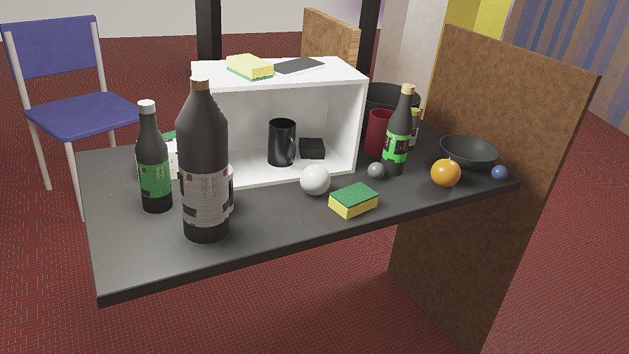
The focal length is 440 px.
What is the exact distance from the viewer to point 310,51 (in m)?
2.43

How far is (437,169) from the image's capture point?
3.501 ft

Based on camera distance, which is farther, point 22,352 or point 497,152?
point 22,352

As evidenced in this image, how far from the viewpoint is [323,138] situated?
1.23m

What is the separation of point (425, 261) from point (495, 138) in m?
0.63

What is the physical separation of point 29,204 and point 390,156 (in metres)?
1.99

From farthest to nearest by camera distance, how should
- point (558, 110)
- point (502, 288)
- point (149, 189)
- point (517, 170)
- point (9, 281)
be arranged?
1. point (9, 281)
2. point (502, 288)
3. point (517, 170)
4. point (558, 110)
5. point (149, 189)

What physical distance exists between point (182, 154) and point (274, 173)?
0.34m

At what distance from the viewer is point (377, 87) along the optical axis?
4.566 ft

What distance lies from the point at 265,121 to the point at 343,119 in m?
0.20

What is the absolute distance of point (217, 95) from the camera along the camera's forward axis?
3.419 feet

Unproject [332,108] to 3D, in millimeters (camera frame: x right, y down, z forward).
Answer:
(47, -181, 1158)

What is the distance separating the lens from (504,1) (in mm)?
2424

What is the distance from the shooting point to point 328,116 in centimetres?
118.9

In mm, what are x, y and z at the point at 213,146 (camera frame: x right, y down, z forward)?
(-170, -51, 734)

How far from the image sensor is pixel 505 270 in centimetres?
141.7

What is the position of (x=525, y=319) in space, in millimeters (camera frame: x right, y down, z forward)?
(890, 600, 1846)

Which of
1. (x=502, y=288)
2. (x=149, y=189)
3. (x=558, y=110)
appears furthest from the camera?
(x=502, y=288)

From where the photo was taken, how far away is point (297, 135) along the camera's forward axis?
1189mm

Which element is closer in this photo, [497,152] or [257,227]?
[257,227]

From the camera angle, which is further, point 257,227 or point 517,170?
point 517,170

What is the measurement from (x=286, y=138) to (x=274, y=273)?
104.7 cm

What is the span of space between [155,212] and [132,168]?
0.20m
